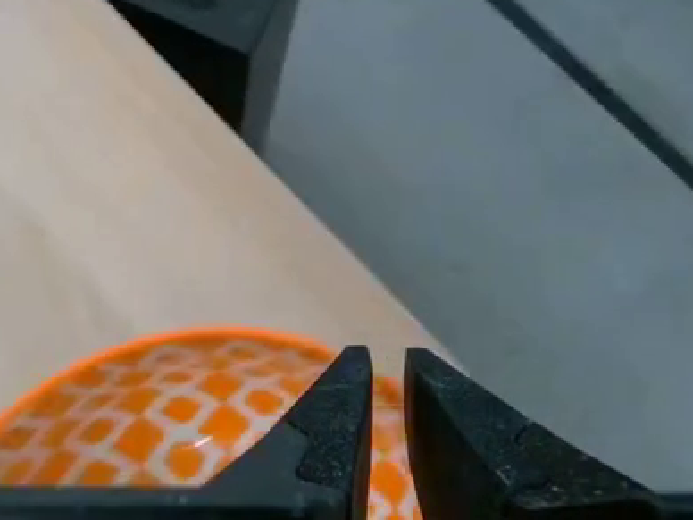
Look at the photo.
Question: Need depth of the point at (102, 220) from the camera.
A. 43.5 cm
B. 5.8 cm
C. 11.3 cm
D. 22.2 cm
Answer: D. 22.2 cm

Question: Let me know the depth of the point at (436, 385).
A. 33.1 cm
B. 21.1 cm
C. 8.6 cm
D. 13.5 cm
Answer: C. 8.6 cm

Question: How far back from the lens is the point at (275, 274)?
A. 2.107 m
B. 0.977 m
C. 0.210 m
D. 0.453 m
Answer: C. 0.210 m

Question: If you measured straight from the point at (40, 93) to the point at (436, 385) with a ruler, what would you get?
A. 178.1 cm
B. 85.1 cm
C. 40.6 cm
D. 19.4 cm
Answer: D. 19.4 cm

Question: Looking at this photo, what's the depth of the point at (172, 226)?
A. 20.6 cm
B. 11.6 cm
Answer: A. 20.6 cm

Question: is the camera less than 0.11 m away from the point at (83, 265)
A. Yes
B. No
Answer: B. No

